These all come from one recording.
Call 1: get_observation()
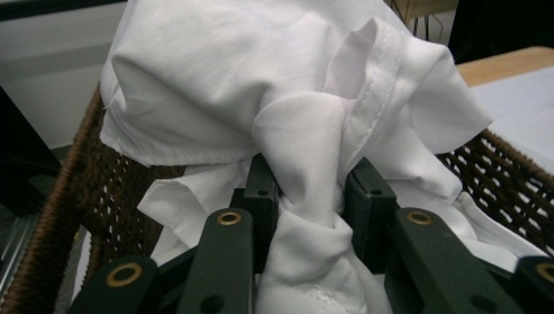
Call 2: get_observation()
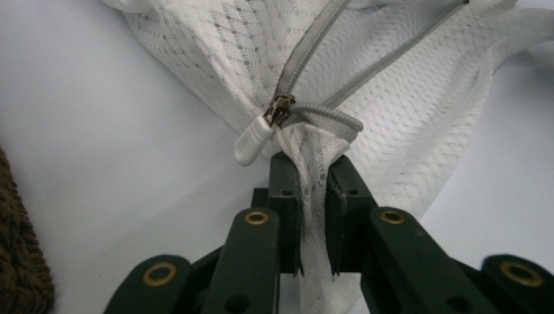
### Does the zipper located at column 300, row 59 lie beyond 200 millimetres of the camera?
no

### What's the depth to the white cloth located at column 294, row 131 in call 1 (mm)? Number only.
84

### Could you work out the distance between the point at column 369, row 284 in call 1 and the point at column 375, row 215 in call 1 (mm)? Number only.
19

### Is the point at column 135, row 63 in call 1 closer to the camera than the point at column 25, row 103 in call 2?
yes

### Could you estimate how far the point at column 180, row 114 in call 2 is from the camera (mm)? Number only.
142

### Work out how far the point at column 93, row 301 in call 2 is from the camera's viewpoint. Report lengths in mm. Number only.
97

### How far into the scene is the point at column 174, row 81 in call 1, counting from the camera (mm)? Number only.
95

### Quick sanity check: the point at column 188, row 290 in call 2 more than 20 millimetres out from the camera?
yes

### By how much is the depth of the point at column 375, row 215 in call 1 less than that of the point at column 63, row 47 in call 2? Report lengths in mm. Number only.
79

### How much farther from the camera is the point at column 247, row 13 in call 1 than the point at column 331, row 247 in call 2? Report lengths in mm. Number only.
22

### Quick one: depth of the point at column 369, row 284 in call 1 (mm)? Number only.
76

